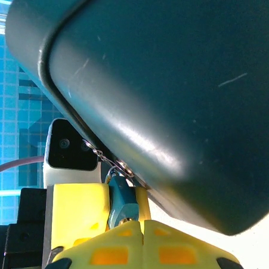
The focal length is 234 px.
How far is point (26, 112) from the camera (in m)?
0.715
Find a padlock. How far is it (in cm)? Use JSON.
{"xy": [122, 206], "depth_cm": 10.6}
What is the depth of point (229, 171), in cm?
4.3
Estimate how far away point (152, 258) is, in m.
0.064
